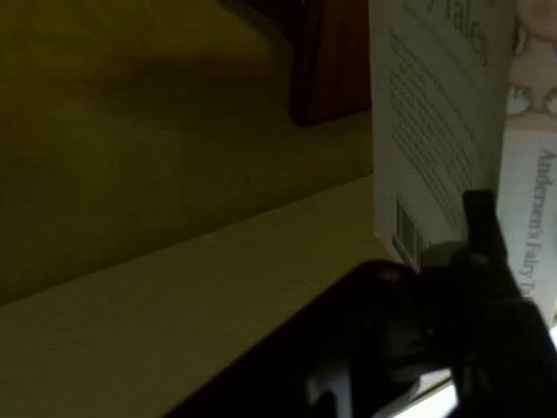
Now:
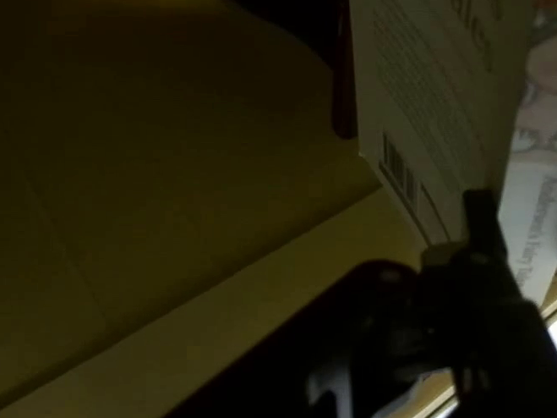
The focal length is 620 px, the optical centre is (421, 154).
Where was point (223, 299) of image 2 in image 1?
[137, 278]
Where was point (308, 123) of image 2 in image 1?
[270, 115]
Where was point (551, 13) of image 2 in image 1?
moved
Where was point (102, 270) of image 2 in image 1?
[11, 231]
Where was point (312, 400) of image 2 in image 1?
on the gripper
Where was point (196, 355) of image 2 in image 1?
[91, 335]
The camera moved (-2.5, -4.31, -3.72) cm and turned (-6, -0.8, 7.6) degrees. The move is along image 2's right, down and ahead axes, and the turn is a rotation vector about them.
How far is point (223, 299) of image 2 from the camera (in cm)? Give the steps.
Same point in image 1: (137, 278)
Lens distortion: small
Without the rotation = (137, 278) rotated by (6, 0.8, -7.6) degrees = (167, 246)
Shift in x = 167 − 223 = -56 px
Pixels from centre = 167 − 421 = -254 px
Depth = (focal length × move right − pixels from centre × move ahead) ÷ shift = (620 × (-2.5) − (-254) × (-3.72)) ÷ (-56) = (-1550 − 944.88) ÷ (-56) = -2494.88 ÷ (-56) = 44.6 cm
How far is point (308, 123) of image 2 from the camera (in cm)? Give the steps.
Same point in image 1: (270, 115)
Lens distortion: small
Without the rotation = (270, 115) rotated by (6, 0.8, -7.6) degrees = (269, 70)
Shift in y = 70 − 123 = -53 px
Pixels from centre = 70 − 154 = -84 px
Depth = (focal length × move down − pixels from centre × move ahead) ÷ shift = (620 × (-4.31) − (-84) × (-3.72)) ÷ (-53) = (-2672.2 − 312.48) ÷ (-53) = -2984.68 ÷ (-53) = 56.3 cm
